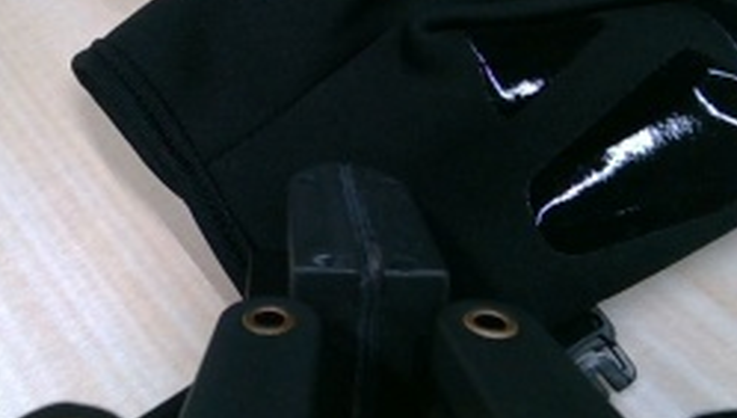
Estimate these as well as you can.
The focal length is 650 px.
- If I'm looking through this camera, how far away is the glove @ (543, 37)? No need to be exact.
- 107 millimetres, roughly.
- From the camera, how far is the point at (652, 312)? No need to be exact.
- Roughly 116 millimetres from the viewpoint.
- Please give distance of the point at (36, 125) from the glove @ (543, 37). No need to be exact.
- Straight line: 96 millimetres.
